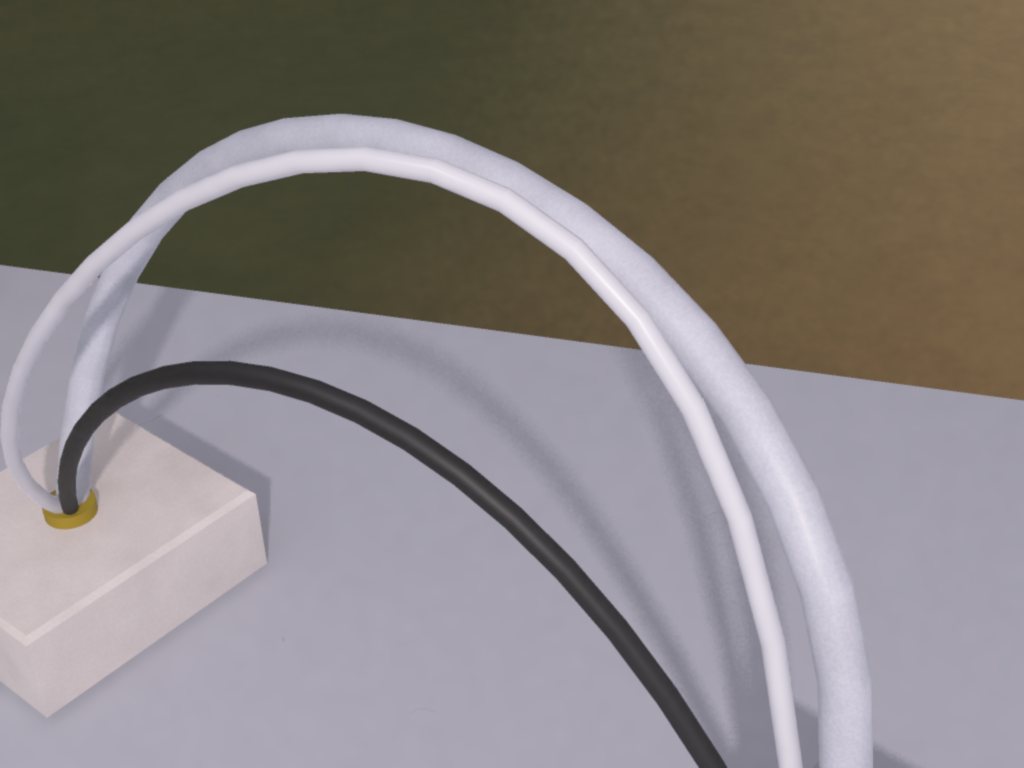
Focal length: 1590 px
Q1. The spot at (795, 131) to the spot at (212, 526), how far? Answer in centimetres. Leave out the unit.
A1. 220.7

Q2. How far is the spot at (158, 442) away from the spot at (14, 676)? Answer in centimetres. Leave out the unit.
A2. 10.6

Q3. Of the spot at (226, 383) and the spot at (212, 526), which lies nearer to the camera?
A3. spot at (226, 383)

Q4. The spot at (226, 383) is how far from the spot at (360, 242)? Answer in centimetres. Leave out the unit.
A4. 203.5

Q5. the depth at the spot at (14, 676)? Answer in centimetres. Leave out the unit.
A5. 54.4

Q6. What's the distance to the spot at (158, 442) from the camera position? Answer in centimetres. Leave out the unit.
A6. 60.7

